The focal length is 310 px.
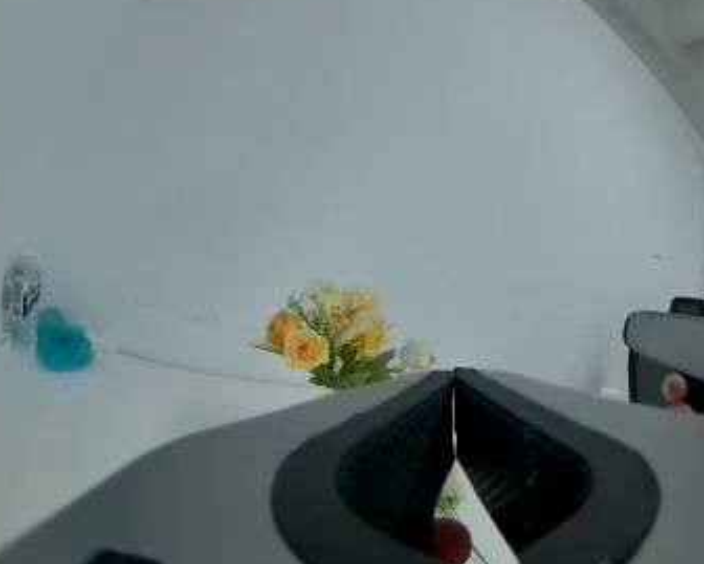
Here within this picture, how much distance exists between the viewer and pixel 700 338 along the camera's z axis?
9.6 cm

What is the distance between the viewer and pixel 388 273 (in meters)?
0.824

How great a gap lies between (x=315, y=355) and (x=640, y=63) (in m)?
2.091

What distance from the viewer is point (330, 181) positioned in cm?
75.0

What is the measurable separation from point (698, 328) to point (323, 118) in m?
0.791

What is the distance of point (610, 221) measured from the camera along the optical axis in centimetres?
102.4

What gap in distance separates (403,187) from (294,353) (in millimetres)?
599

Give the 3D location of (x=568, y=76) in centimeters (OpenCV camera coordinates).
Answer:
(82.2, -79.4, 86.5)

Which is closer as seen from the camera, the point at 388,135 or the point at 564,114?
the point at 388,135

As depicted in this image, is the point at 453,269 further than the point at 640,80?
No

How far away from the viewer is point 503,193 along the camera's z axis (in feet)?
2.855

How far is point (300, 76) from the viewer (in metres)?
0.688

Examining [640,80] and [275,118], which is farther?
[640,80]

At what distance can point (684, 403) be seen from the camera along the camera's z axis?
0.384ft

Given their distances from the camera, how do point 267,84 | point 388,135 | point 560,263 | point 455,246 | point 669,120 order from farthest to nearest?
1. point 669,120
2. point 560,263
3. point 455,246
4. point 388,135
5. point 267,84

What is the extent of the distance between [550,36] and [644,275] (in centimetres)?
124.6

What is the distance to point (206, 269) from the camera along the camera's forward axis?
28.53 inches

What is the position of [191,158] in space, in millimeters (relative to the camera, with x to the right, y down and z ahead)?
(-370, -256, 674)

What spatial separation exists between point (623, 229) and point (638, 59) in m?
1.049

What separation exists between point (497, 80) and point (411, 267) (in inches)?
26.50

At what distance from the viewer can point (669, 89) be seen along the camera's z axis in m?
1.184

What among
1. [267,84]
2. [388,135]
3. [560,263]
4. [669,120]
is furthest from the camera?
[669,120]

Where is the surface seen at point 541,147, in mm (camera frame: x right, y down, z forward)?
(639, -450, 881)
